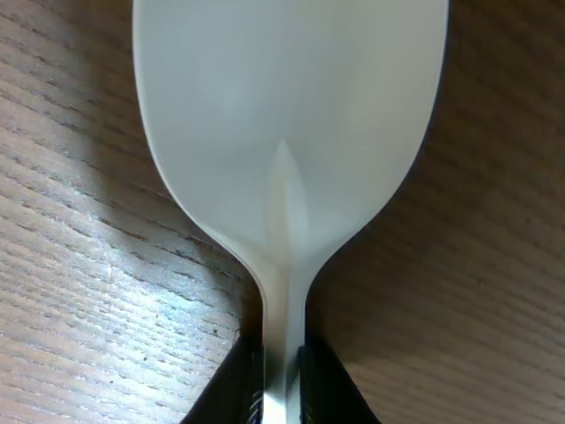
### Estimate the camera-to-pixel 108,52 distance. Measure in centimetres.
approximately 6.3 cm

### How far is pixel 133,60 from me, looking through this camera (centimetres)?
approximately 6.3 cm

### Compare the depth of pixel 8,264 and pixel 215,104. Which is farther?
pixel 8,264

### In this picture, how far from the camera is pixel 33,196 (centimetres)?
approximately 7.6 cm

